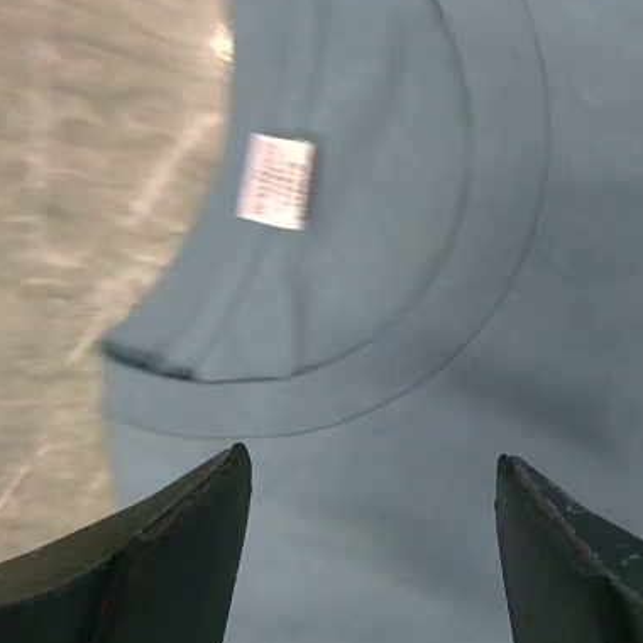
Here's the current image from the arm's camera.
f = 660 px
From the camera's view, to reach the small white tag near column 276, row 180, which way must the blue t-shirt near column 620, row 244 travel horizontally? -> Left
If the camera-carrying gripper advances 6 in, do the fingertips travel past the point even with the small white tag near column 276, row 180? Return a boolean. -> True
